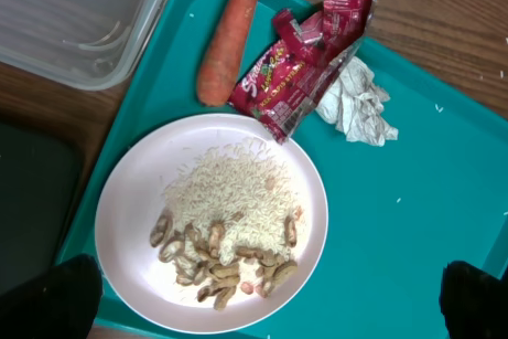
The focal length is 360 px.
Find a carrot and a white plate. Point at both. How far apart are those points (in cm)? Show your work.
Carrot: at (220, 64), depth ≈ 26.0 cm
White plate: at (132, 202), depth ≈ 28.0 cm
Offset in the image plane ≈ 12.6 cm
Depth offset = 28.0 - 26.0 = 2.0 cm
Straight-line distance = sqrt(offset in the image plane^2 + depth offset^2) = sqrt(12.6^2 + 2.0^2) = 12.8 cm
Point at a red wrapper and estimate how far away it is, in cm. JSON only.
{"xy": [277, 95], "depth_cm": 28.6}
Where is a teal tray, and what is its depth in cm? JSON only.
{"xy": [463, 167], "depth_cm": 36.3}
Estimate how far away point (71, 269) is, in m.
0.08
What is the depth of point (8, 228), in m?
0.26
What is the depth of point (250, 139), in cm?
29.4
